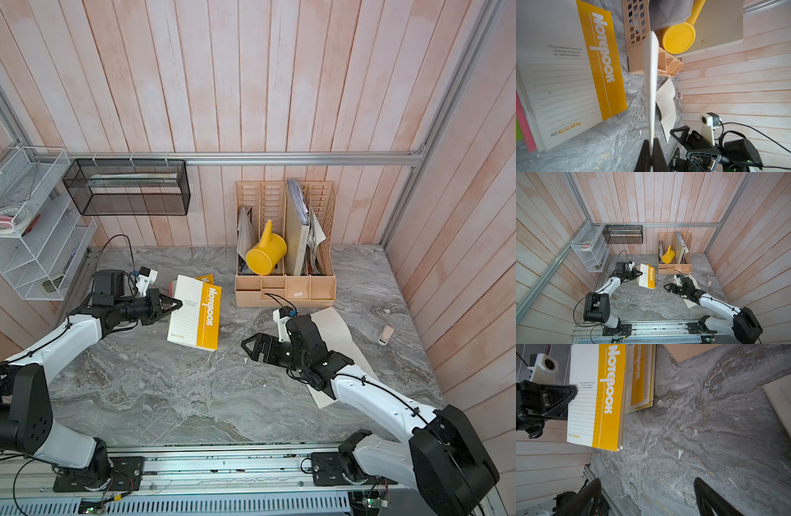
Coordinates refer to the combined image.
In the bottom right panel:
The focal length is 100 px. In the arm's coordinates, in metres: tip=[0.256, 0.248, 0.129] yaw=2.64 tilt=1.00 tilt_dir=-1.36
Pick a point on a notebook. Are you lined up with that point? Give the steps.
Notebook: at (593, 403)
Going straight down, the gripper lands at: (694, 469)
Gap right in the picture ≈ -0.133 m
Gap up in the picture ≈ 0.119 m
Picture right, in the arm's axes = (cos(yaw), sin(yaw)) = (cos(2.64), sin(2.64)) = (-0.877, 0.481)
Picture up, in the arm's axes = (-sin(yaw), cos(yaw)) = (-0.481, -0.877)
Move = gap right × picture right + gap up × picture up = -0.133 × (-0.877, 0.481) + 0.119 × (-0.481, -0.877) = (0.059, -0.168) m
Goal = tip + move = (0.256, 0.248) + (0.059, -0.168) = (0.315, 0.080) m
Distance to move = √(0.059² + (-0.168)²) = 0.178 m
Lined up (within 0.02 m)? 0.178 ≥ 0.02, so no
